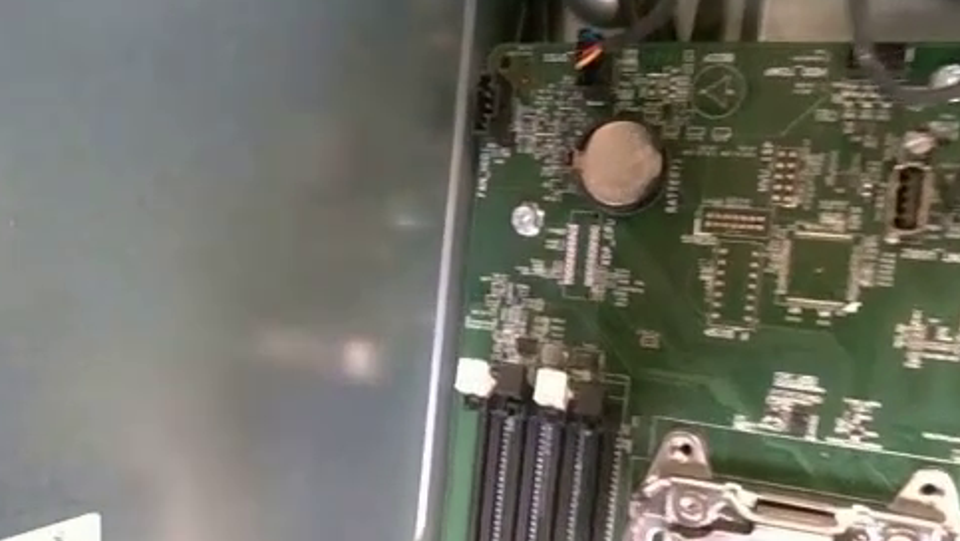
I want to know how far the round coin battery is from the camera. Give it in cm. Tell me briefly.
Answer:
Approximately 18.4 cm.
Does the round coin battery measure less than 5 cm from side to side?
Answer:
Yes.
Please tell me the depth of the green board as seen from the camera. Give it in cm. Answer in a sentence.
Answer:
The green board sits about 17.5 cm away.
